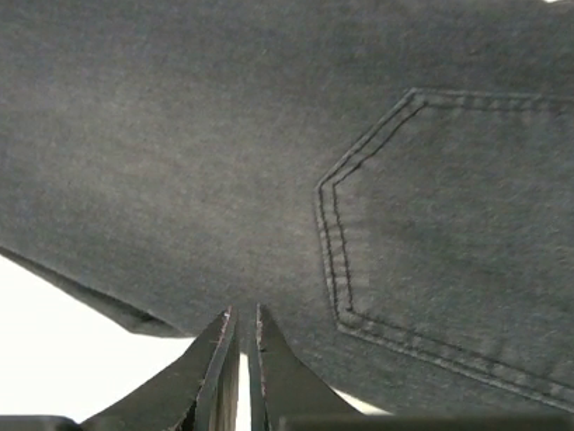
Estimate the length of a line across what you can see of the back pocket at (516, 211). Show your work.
True size: about 12.2 cm
Edges: (506, 388), (524, 94)
Size in pixels = sqrt((524 - 506)^2 + (388 - 94)^2) = 295 px
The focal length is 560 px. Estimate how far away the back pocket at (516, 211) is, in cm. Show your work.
Distance from the camera = focal length * true size / size in pixels = 560 * 12.2 / 295 = 23.2 cm
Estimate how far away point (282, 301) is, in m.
0.248
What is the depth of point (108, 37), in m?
0.304
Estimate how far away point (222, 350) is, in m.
0.124
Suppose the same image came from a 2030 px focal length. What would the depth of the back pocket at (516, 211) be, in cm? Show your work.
Distance from the camera = focal length * true size / size in pixels = 2030 * 12.2 / 295 = 84.0 cm
